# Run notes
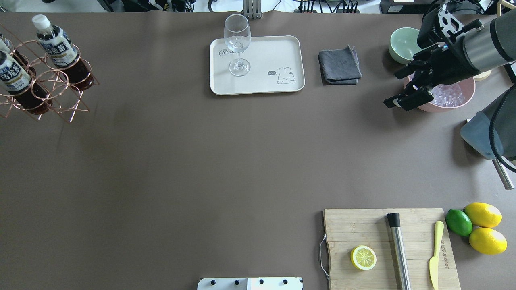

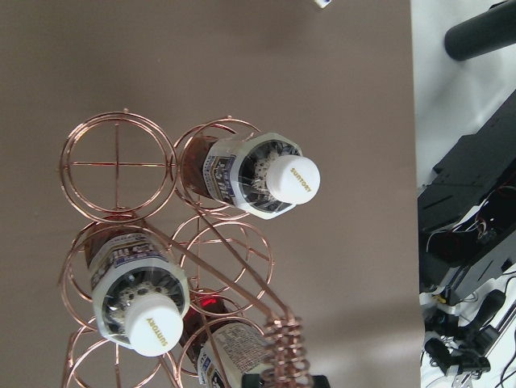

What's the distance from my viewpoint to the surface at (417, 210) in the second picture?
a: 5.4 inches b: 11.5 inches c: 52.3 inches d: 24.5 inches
d: 24.5 inches
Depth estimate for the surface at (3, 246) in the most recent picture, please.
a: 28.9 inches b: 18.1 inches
b: 18.1 inches
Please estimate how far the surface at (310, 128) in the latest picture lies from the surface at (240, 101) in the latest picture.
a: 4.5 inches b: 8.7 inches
a: 4.5 inches
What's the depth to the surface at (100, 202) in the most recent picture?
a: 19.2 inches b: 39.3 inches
a: 19.2 inches
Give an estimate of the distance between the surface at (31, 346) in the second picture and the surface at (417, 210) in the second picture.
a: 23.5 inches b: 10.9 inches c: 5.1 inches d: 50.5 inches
a: 23.5 inches
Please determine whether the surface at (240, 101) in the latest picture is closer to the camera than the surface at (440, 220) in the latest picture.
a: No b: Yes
b: Yes
